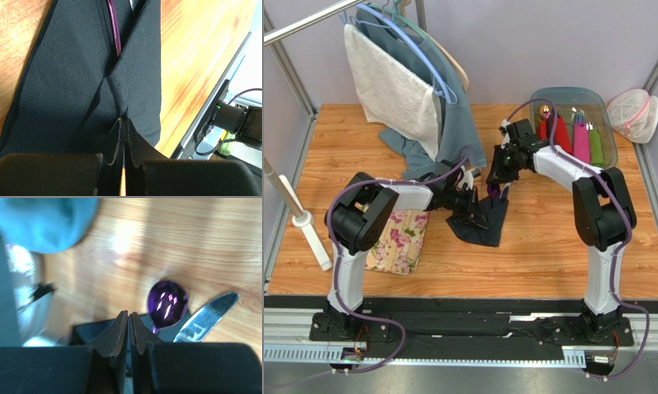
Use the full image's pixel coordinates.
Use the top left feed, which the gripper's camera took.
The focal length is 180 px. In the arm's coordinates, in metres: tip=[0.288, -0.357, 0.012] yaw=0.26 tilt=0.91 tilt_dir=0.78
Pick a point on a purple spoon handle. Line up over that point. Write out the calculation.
Purple spoon handle: at (114, 24)
Where the gripper would land: (121, 121)
Offset right in the picture ~ -0.011 m
Offset up in the picture ~ 0.076 m
Picture right, in the arm's axes = (cos(yaw), sin(yaw)) = (cos(0.26), sin(0.26)) = (0.966, 0.257)
Picture up, in the arm's axes = (-sin(yaw), cos(yaw)) = (-0.257, 0.966)
Move = offset right * picture right + offset up * picture up = -0.011 * (0.966, 0.257) + 0.076 * (-0.257, 0.966) = (-0.030, 0.071) m
Target = tip + move = (0.288, -0.357) + (-0.030, 0.071) = (0.258, -0.286) m
Length of the move = sqrt((-0.030)**2 + 0.071**2) = 0.077 m
Already lined up (within 0.02 m)? 0.077 >= 0.02, so no
